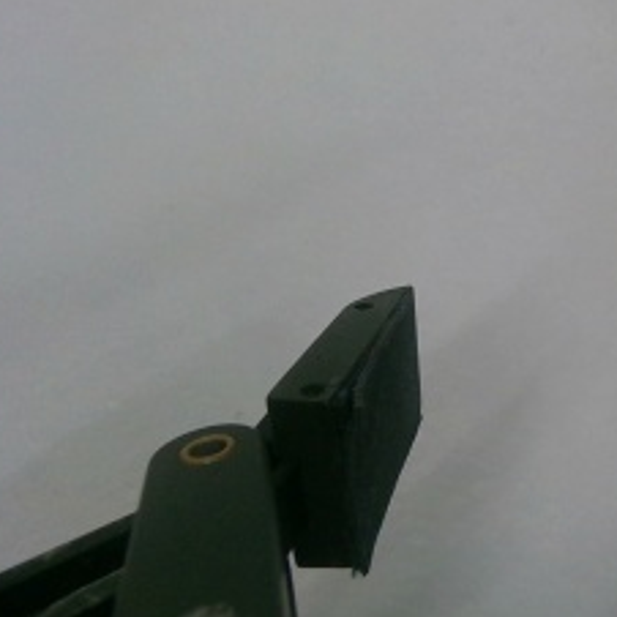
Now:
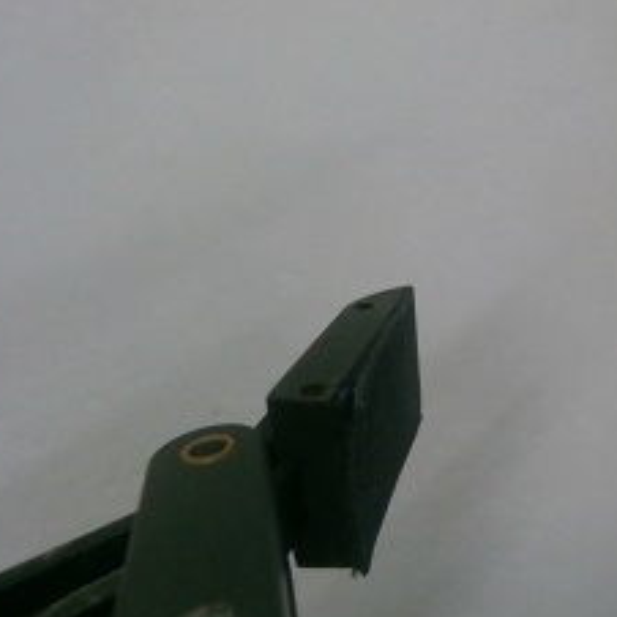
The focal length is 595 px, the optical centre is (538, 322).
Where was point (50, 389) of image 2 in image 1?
[52, 379]
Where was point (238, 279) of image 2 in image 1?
[248, 272]
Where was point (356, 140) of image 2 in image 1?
[371, 134]
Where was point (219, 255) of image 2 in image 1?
[229, 246]
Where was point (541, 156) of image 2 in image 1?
[559, 155]
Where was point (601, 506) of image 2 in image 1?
[615, 515]
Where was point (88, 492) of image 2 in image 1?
[87, 487]
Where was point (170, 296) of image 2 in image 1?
[178, 287]
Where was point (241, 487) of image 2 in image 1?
on the gripper
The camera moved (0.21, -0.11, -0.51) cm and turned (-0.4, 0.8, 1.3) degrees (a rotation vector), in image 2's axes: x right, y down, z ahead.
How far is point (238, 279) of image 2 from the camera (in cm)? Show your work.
Match in image 1: (248, 272)
Lens distortion: small
With the camera's turn undone = (248, 272) rotated by (0.4, -0.8, -1.3) degrees = (236, 274)
Parallax in y = 274 - 279 = -5 px, too small to triangulate
Depth by eye: about 16.7 cm
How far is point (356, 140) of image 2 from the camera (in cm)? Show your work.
Match in image 1: (371, 134)
Lens distortion: small
With the camera's turn undone = (371, 134) rotated by (0.4, -0.8, -1.3) degrees = (357, 133)
Parallax in y = 133 - 140 = -7 px, too small to triangulate
Depth by eye: about 20.1 cm
